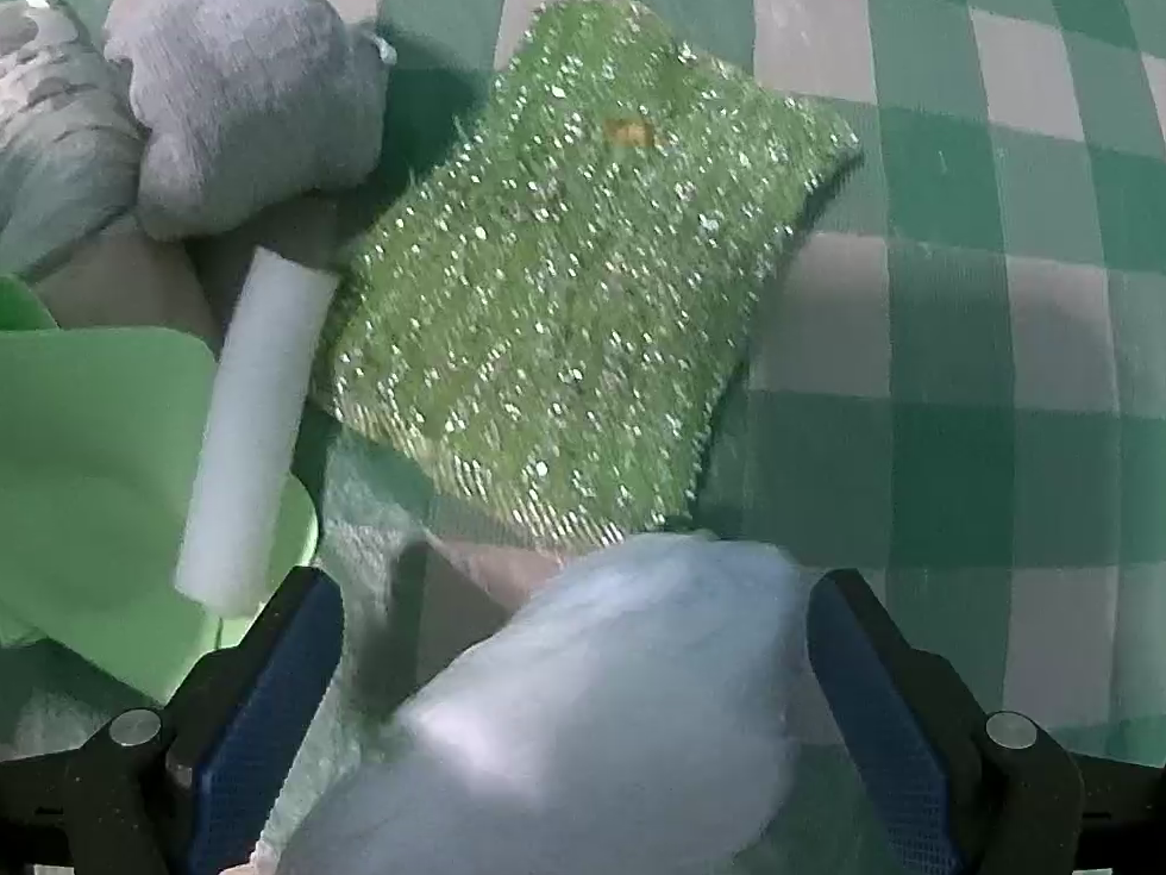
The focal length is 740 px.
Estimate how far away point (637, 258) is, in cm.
13.7
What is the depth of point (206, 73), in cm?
10.2
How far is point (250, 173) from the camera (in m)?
0.116
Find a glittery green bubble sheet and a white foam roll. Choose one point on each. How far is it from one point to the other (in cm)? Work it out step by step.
Glittery green bubble sheet: at (544, 322), depth ≈ 13.5 cm
White foam roll: at (259, 391), depth ≈ 12.7 cm
Difference across the image ≈ 5.4 cm
Depth difference = 13.5 - 12.7 = 0.8 cm
Total distance = √(difference across the image² + depth difference²) = √(5.4² + 0.8²) = 5.5 cm
